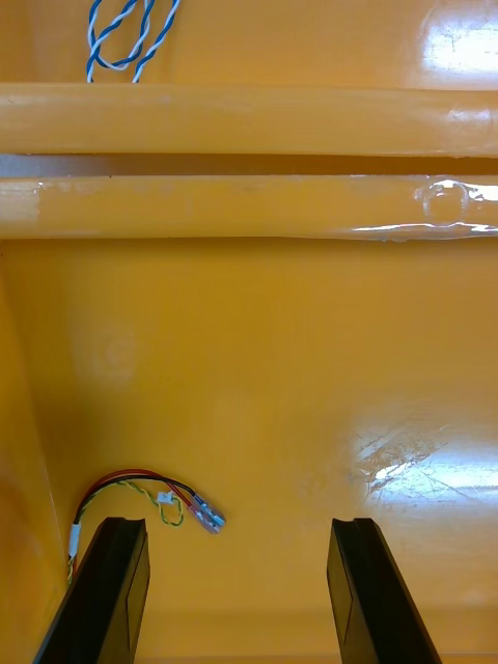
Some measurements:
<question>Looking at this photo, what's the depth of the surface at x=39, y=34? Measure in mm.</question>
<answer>146 mm.</answer>
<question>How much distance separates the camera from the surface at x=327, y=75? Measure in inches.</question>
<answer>6.0 in.</answer>
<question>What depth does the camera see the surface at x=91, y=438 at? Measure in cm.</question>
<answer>20.3 cm.</answer>
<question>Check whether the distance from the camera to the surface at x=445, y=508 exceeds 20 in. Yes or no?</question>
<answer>No.</answer>
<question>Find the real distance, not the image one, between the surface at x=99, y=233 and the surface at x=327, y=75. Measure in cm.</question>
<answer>10.9 cm.</answer>
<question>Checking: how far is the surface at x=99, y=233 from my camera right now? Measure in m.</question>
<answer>0.106 m.</answer>
